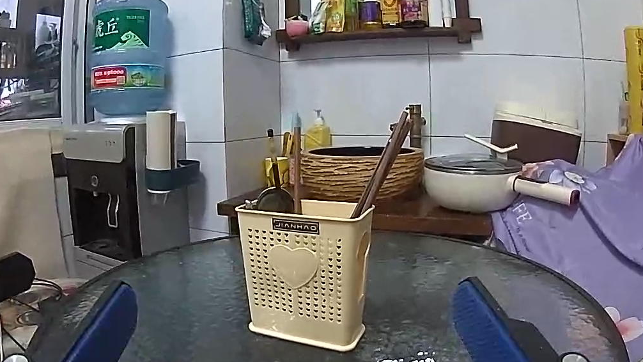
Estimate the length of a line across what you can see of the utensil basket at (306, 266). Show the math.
Physical span ~ 16.7 cm
Edges: (294, 340), (305, 200)
Span in pixels = sqrt((305 - 294)**2 + (340 - 200)**2) = 140 px
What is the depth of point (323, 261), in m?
0.393
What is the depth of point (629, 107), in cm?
93.0
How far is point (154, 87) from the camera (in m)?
1.178
